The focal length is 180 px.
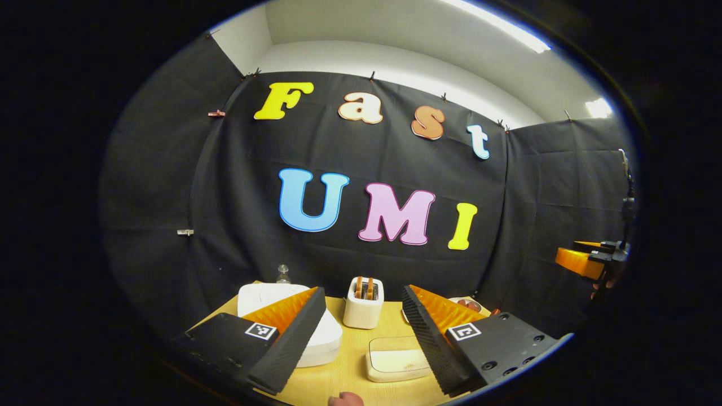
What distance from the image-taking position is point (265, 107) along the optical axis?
2.400 feet

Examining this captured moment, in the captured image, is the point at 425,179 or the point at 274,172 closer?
the point at 274,172

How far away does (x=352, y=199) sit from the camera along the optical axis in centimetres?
82.6

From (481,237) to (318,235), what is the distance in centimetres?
94.3

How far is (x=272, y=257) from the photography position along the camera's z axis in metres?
0.766

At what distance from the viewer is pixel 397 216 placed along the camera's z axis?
843 millimetres

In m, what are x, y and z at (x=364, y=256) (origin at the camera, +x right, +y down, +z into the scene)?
(0.015, 0.268, 0.834)

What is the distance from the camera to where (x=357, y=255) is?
0.831 metres

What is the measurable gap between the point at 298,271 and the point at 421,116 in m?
1.133

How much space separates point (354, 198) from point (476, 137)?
86.5 cm

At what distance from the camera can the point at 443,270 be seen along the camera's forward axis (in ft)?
2.897

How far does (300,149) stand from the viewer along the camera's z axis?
782 millimetres

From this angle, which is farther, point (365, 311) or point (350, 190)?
point (350, 190)

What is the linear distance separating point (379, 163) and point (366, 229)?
1.201 feet

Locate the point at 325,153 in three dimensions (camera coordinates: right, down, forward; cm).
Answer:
(-17.1, -28.9, 80.3)

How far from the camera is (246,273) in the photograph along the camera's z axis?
29.27 inches

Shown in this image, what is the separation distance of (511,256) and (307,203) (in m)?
1.300

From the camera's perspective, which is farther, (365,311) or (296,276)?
(296,276)

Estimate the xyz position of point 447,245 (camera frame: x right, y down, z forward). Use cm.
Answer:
(46.5, 23.8, 88.2)

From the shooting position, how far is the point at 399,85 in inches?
33.23

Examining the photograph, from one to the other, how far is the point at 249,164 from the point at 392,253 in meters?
0.867
